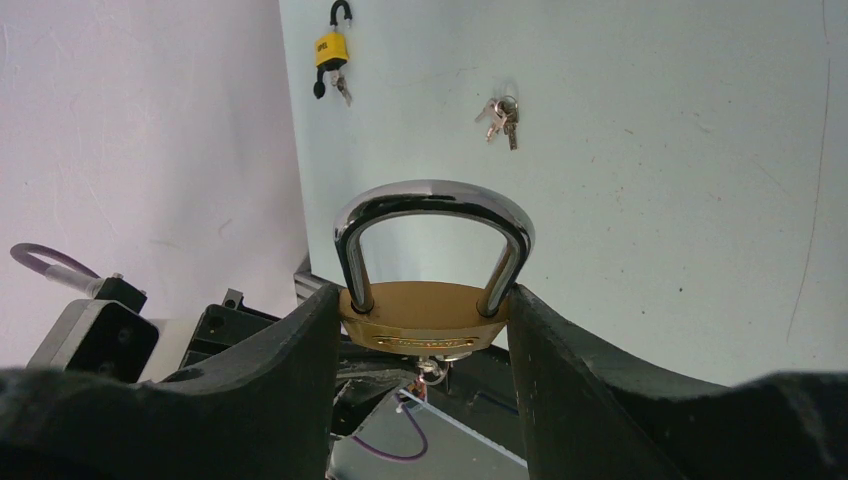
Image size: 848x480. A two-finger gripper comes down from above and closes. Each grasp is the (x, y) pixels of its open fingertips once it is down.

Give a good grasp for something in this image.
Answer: [[332, 27], [340, 88]]

